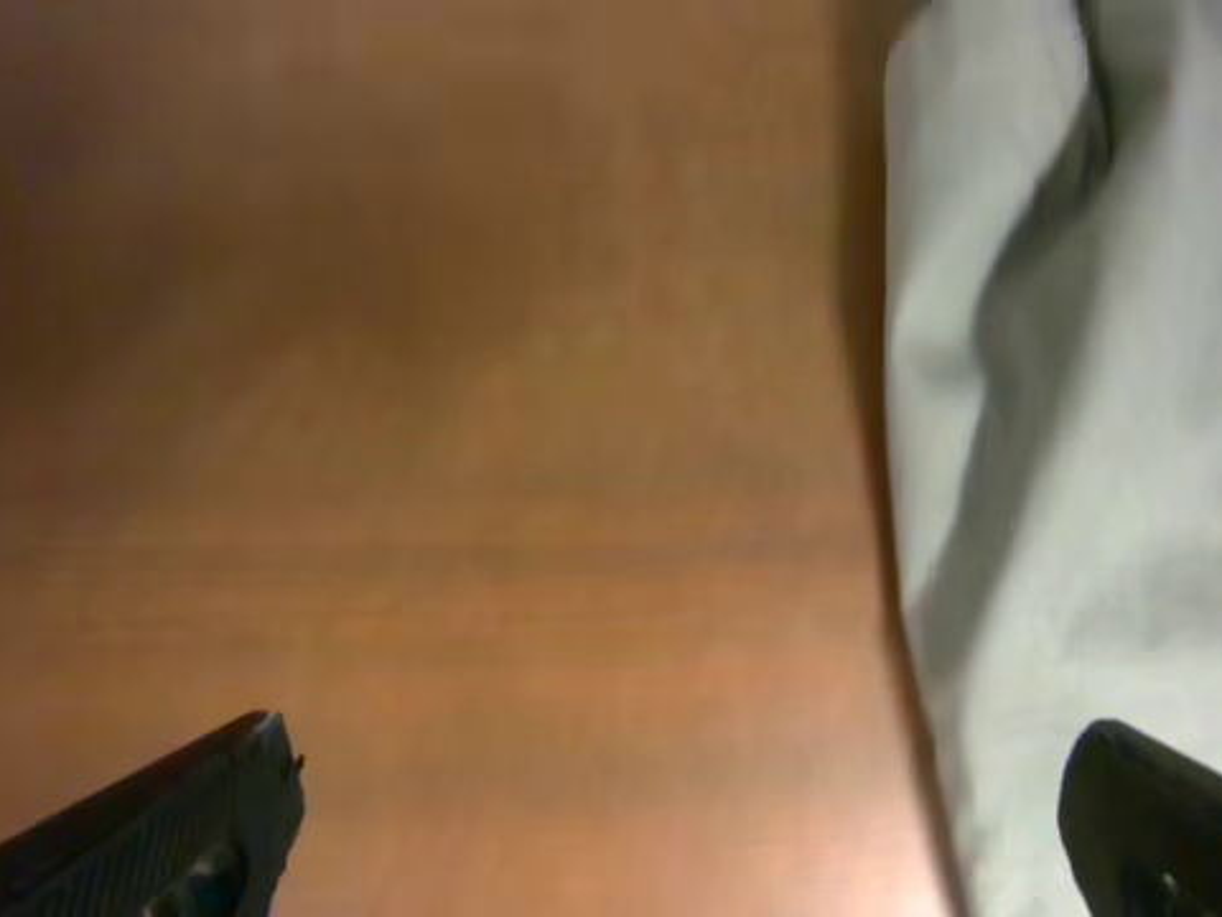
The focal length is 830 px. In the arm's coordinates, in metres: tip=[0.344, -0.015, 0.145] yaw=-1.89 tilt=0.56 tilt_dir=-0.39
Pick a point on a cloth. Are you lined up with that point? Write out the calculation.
Cloth: at (1192, 340)
Where the gripper would land: (659, 639)
Offset right in the image ≈ 0.146 m
Offset up in the image ≈ 0.085 m
Image right, in the arm's axes = (cos(yaw), sin(yaw)) = (cos(-1.89), sin(-1.89)) = (-0.314, -0.949)
Image up, in the arm's axes = (-sin(yaw), cos(yaw)) = (0.949, -0.314)
Move = offset right × image right + offset up × image up = 0.146 × (-0.314, -0.949) + 0.085 × (0.949, -0.314) = (0.035, -0.165) m
Goal = tip + move = (0.344, -0.015) + (0.035, -0.165) = (0.379, -0.180) m
Length of the move = √(0.035² + (-0.165)²) = 0.169 m
Lined up (within 0.02 m)? 0.169 ≥ 0.02, so no
